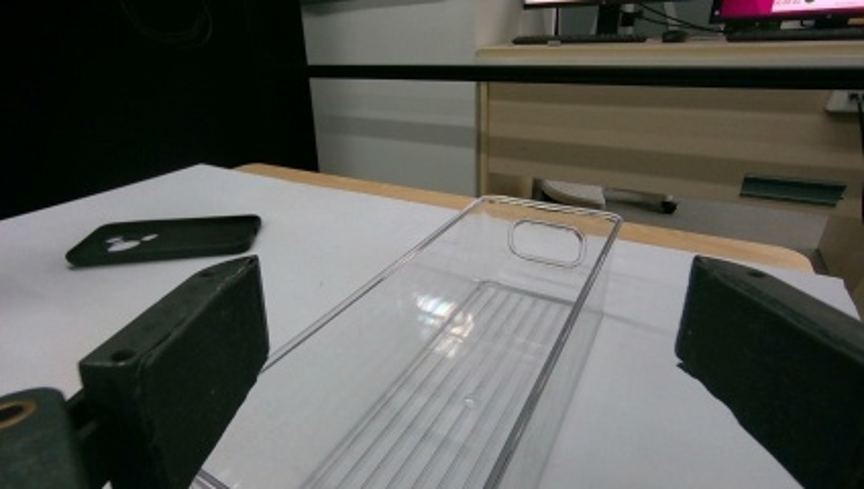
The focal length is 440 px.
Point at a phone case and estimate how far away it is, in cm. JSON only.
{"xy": [164, 239], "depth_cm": 45.4}
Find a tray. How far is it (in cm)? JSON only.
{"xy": [490, 337], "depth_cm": 29.2}
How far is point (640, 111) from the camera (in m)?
1.29
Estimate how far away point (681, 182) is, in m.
1.32
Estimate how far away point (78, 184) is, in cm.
125.0
